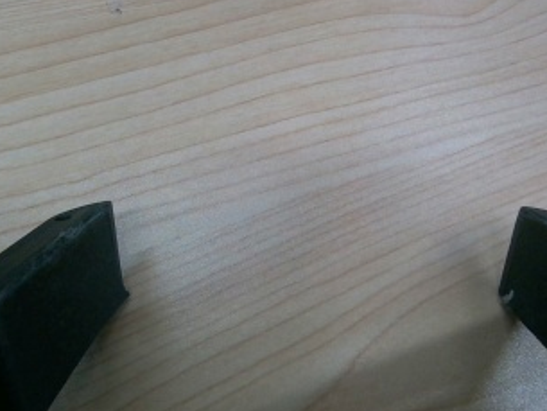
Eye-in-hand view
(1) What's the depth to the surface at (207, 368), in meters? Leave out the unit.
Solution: 0.089
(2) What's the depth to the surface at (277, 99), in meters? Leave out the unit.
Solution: 0.120
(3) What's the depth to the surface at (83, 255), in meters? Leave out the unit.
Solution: 0.071
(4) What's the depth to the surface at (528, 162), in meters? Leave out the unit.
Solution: 0.112
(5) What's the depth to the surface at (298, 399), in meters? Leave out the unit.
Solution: 0.087
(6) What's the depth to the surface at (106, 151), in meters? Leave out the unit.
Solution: 0.113
